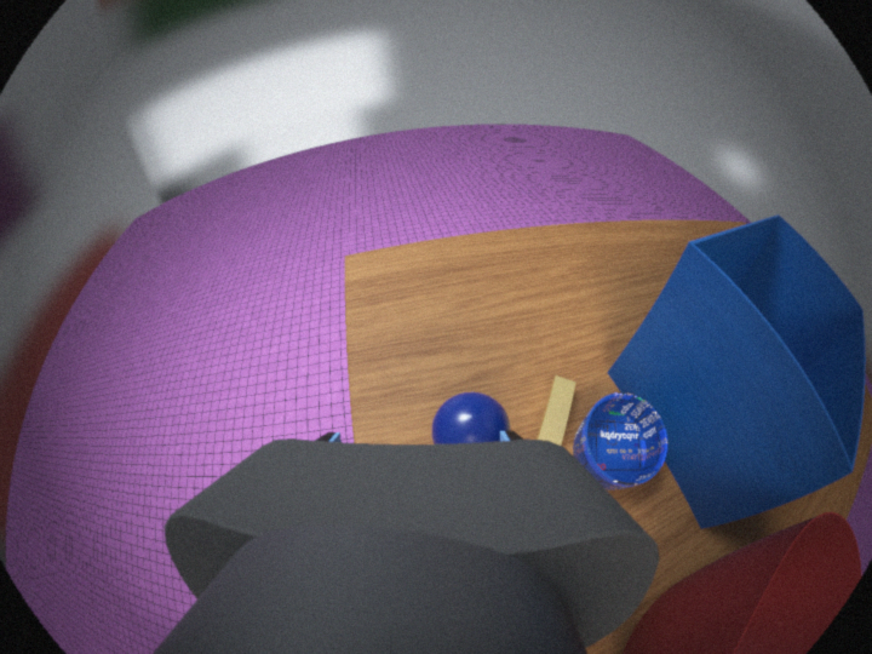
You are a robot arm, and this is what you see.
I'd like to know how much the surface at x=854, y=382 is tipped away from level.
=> 90 deg
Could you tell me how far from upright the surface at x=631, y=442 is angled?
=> 90 deg
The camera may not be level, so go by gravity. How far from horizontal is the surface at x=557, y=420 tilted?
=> 0 deg
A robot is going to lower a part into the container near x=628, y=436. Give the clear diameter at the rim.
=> 72 mm
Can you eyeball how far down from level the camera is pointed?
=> 51 deg
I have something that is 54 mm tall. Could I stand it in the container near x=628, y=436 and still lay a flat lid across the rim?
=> no
